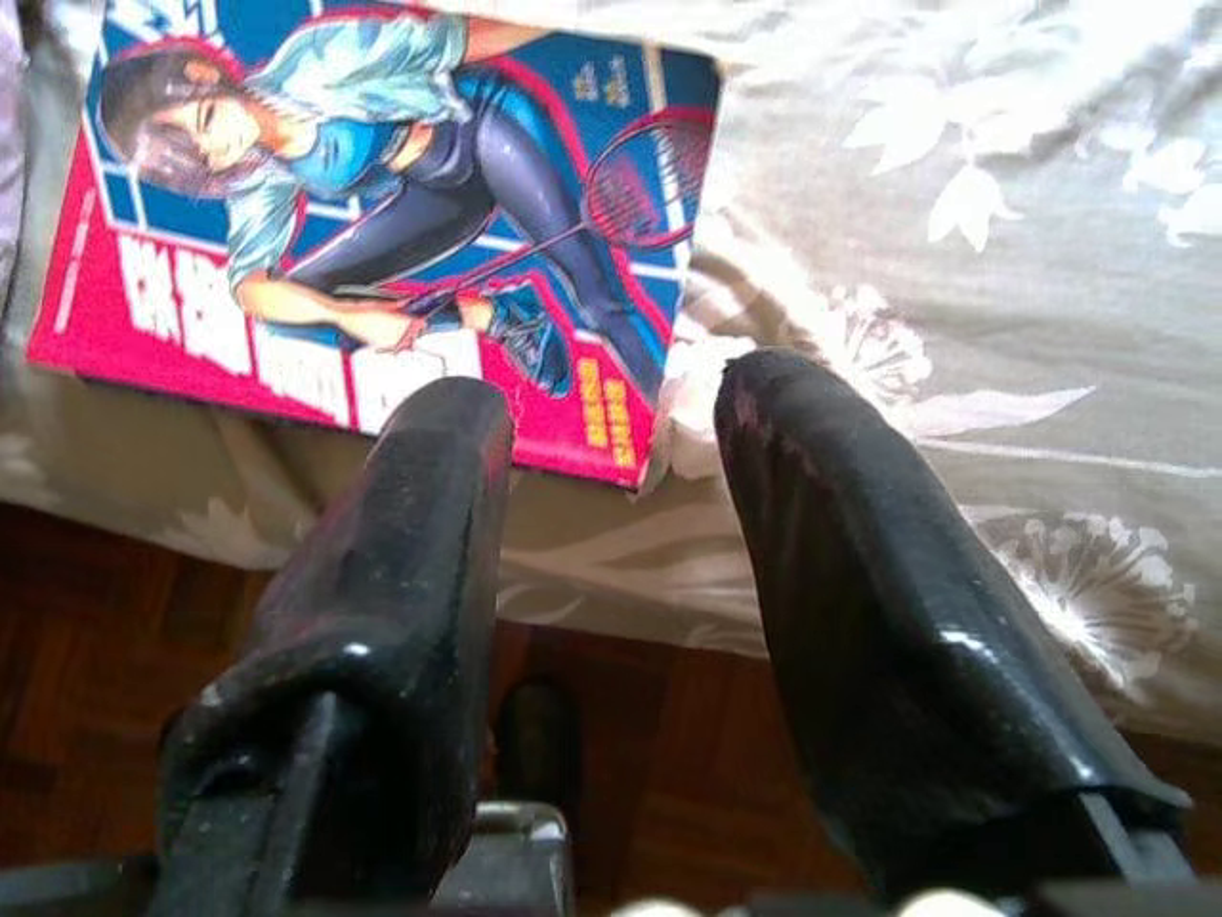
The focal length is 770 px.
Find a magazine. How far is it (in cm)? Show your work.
Pixel: (337, 205)
Endpoints: (73, 153), (682, 274)
Span in the image = √((682 − 73)² + (274 − 153)²) = 621 px
Real span ≈ 20.2 cm
Distance from the camera = focal length × real span ÷ span in the image = 770 × 20.2 ÷ 621 = 25.0 cm
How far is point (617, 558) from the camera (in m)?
0.28
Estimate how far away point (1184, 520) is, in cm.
26.2
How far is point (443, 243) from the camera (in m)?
0.25
